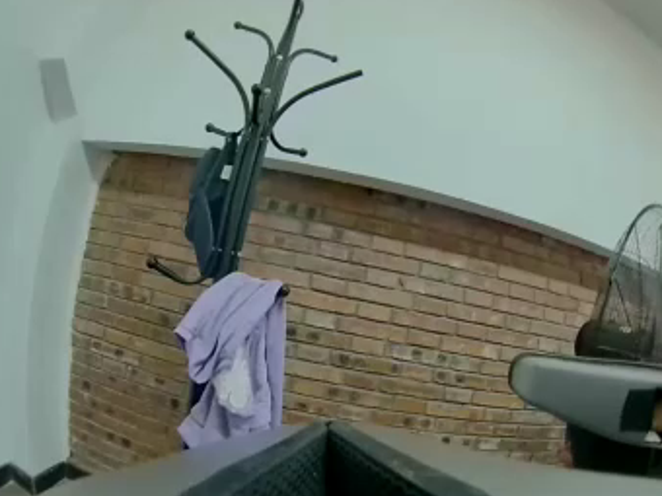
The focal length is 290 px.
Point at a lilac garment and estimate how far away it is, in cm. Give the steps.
Position in the image: (238, 316)
Opposite edges: (189, 361), (282, 358)
Span in pixels = √((282 - 189)² + (361 - 358)²) = 93 px
True span ≈ 16.2 cm
Depth = focal length × true span / span in pixels = 290 × 16.2 / 93 = 50.5 cm
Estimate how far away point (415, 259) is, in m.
0.958
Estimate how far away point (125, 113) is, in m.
0.836
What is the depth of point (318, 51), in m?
0.629
